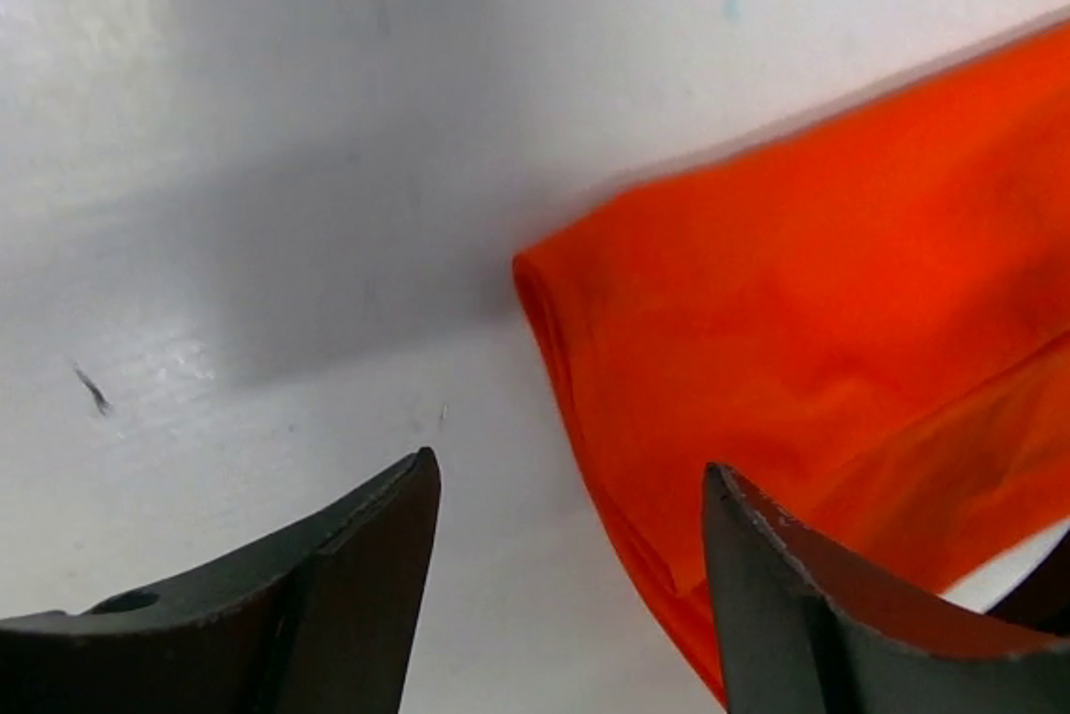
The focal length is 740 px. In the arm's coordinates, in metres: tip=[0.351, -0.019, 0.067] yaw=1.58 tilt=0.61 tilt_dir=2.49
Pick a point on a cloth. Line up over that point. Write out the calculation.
Cloth: at (886, 312)
Spot straight below the gripper: (492, 372)
Gap right in the picture ≈ 0.128 m
Gap up in the picture ≈ 0.006 m
Picture right, in the arm's axes = (cos(yaw), sin(yaw)) = (cos(1.58), sin(1.58)) = (-0.009, 1.000)
Picture up, in the arm's axes = (-sin(yaw), cos(yaw)) = (-1.000, -0.009)
Move = gap right × picture right + gap up × picture up = 0.128 × (-0.009, 1.000) + 0.006 × (-1.000, -0.009) = (-0.007, 0.128) m
Target = tip + move = (0.351, -0.019) + (-0.007, 0.128) = (0.344, 0.109) m
Length of the move = √((-0.007)² + 0.128²) = 0.128 m
Lined up before the move (within 0.02 m)? 0.128 ≥ 0.02, so no
